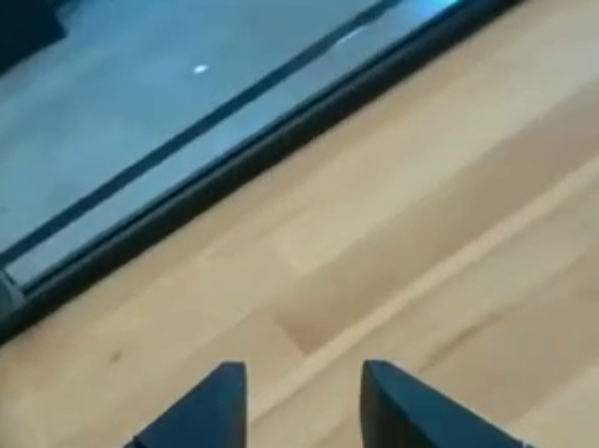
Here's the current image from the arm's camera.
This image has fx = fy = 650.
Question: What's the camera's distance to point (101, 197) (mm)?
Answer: 1810 millimeters

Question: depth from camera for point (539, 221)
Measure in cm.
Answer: 38.1 centimeters

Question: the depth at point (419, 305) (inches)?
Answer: 14.2 inches

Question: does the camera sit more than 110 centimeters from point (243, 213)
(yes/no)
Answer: No

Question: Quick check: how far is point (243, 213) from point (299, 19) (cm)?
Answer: 186.2 centimeters

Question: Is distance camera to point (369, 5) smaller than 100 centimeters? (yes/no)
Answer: No

